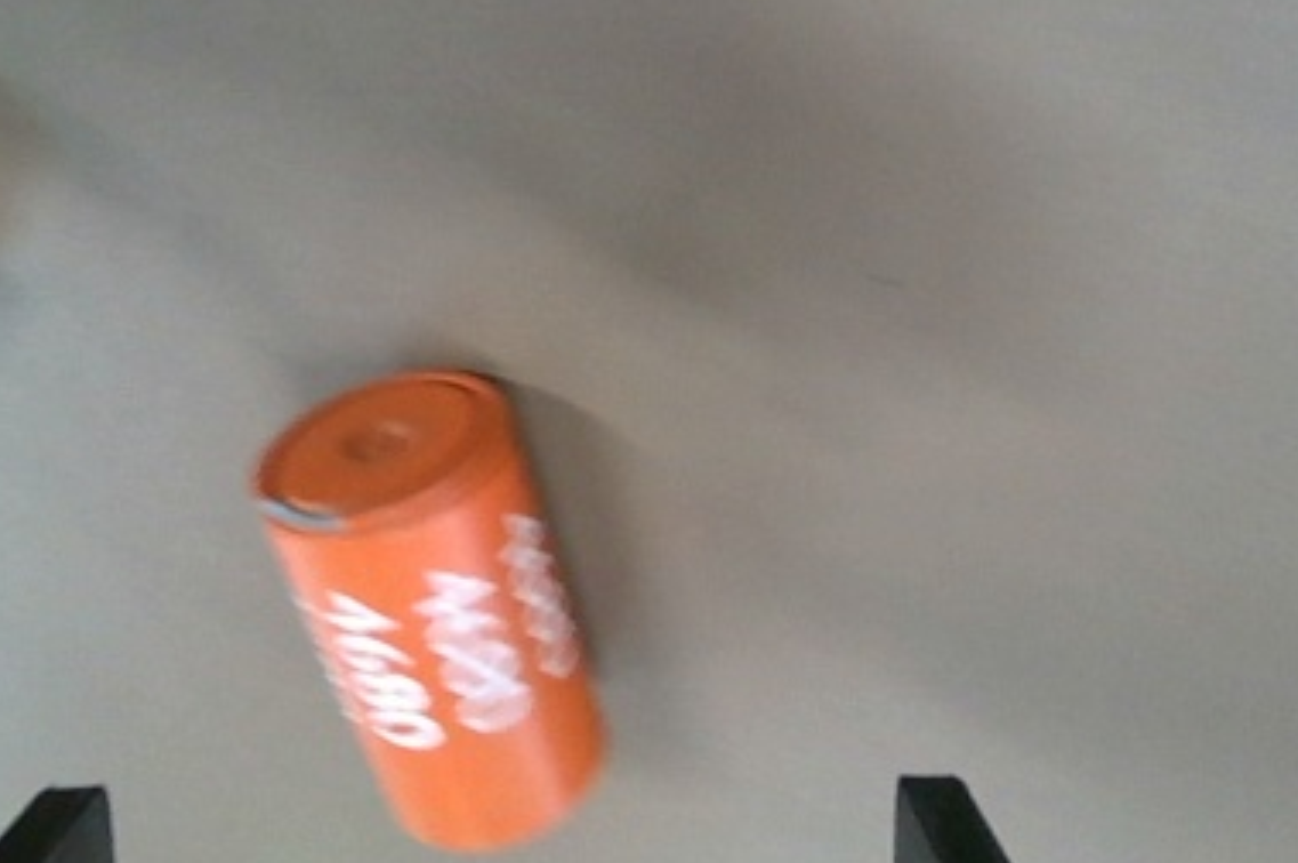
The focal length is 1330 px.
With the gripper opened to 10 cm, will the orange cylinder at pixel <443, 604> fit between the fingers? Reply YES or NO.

YES.

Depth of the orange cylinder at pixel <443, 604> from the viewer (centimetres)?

22.4 cm.

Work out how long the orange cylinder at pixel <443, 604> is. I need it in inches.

3.6 in.

